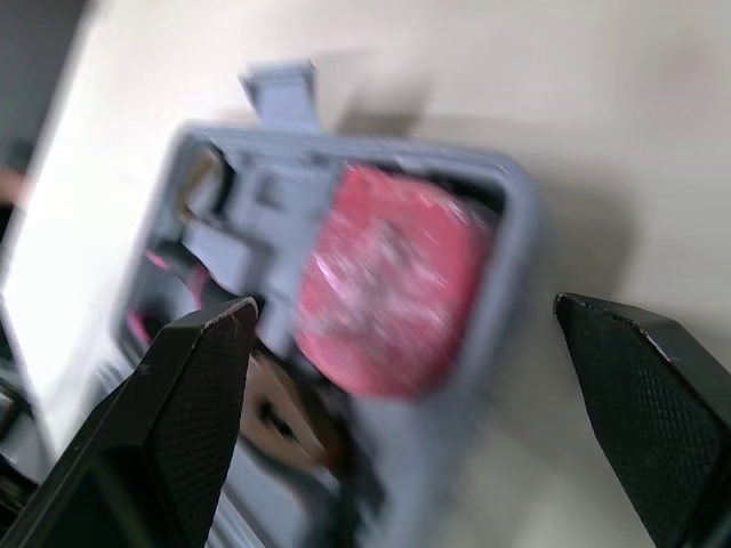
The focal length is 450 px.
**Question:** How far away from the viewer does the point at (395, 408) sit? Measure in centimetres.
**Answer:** 11.3 cm or so.

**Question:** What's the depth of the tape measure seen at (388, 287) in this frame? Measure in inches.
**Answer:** About 4.4 in from the camera.

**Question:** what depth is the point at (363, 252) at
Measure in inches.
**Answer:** The depth is 4.7 in.

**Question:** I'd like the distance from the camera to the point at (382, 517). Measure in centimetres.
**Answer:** Roughly 11.0 cm.

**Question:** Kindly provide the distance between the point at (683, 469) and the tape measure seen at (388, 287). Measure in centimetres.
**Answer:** It's about 6.7 cm.

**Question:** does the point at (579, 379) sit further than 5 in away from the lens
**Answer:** no

